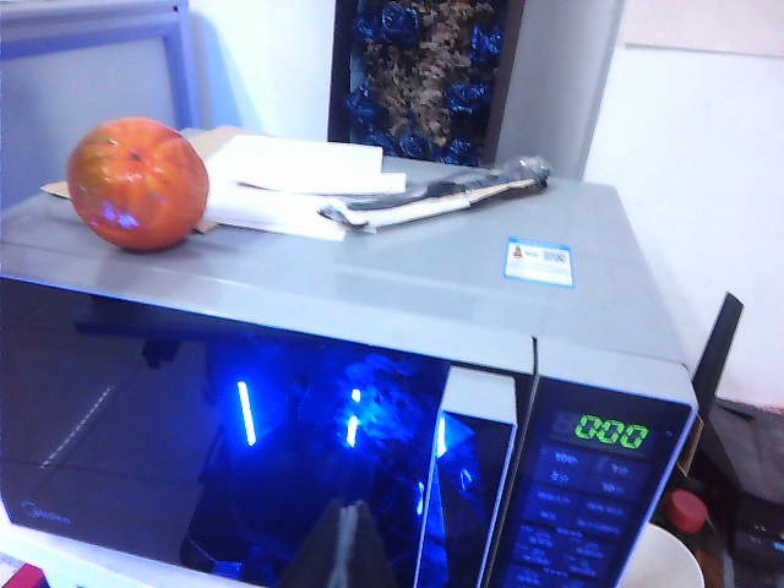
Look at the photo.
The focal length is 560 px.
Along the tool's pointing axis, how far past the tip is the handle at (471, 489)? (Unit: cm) 12.7
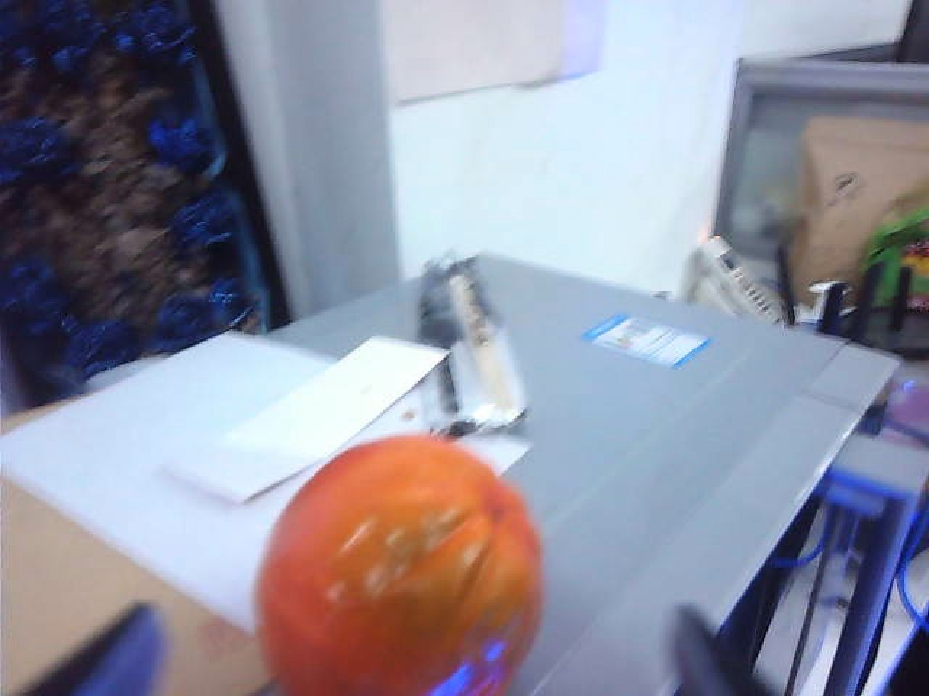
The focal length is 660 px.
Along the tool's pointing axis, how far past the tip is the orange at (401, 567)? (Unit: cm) 3.9
